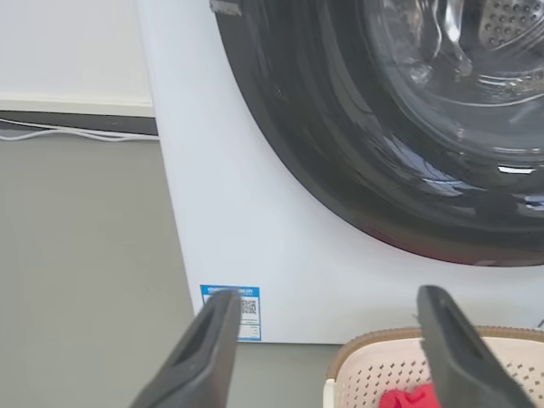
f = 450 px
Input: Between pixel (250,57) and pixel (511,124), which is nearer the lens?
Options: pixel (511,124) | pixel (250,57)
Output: pixel (250,57)
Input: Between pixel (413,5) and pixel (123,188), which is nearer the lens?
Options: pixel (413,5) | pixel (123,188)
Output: pixel (413,5)
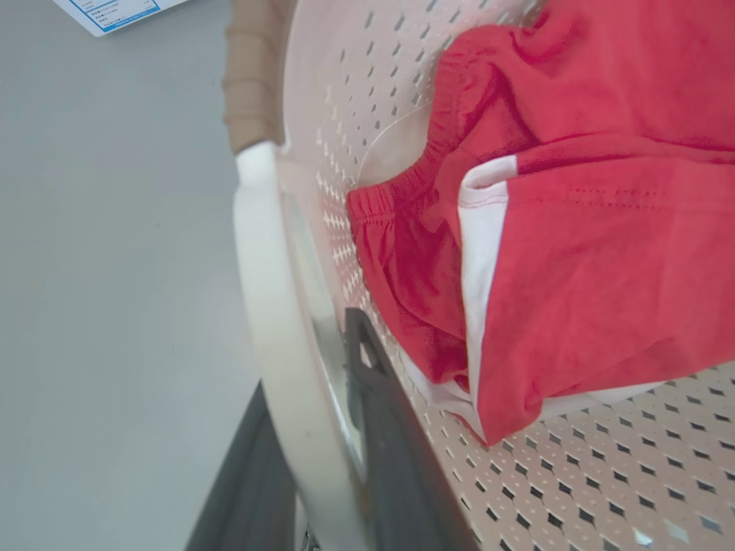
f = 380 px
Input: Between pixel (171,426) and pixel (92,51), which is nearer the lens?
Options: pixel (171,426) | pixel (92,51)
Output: pixel (171,426)
